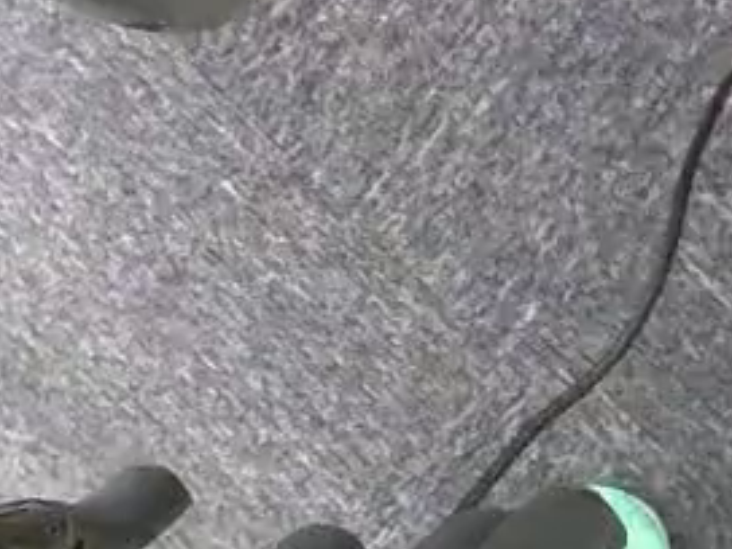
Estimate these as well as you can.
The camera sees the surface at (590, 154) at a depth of 689mm.
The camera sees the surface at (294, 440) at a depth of 860mm.
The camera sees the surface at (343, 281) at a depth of 794mm.
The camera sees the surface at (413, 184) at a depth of 746mm.
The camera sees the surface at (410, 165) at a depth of 744mm.
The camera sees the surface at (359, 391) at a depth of 819mm.
